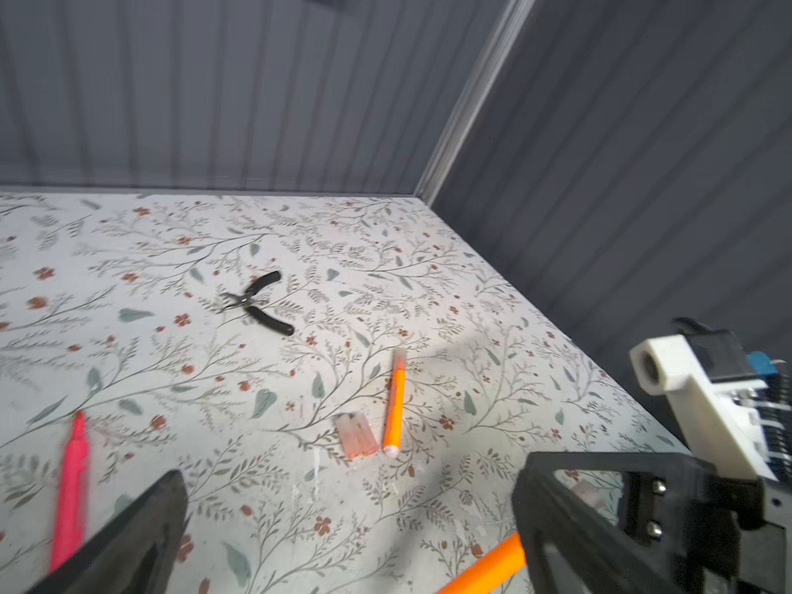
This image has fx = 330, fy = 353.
If the image were rotated 180 degrees, which side would the pink pen near (73, 487) be on, left or right?
Answer: right
If a photographer sorted just the orange pen near (396, 388) and the pink pen near (73, 487) into near and far layers, would the orange pen near (396, 388) go in the foreground or the background?
Answer: the background
To crop this photo so the pink pen near (73, 487) stays in but the orange pen near (396, 388) is cut off, which side should I trim from, right or left?
Answer: right
